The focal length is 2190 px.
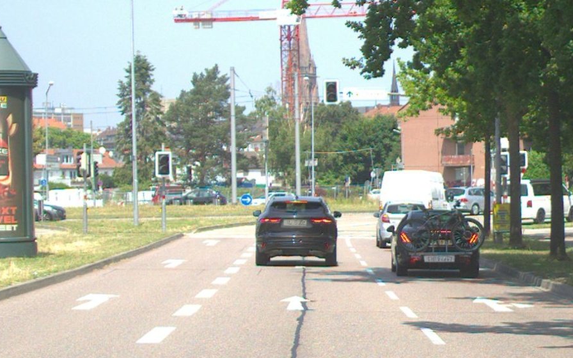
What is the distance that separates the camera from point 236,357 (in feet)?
68.7

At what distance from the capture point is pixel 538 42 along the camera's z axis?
4882 centimetres

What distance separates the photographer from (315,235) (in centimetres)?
5051

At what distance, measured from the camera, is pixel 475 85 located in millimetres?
63271

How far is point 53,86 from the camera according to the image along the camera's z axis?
51.5 m

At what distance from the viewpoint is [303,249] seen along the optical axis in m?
51.3

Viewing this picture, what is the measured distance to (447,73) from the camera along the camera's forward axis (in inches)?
2880

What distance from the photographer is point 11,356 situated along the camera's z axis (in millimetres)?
20900

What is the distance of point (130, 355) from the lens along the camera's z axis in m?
21.2
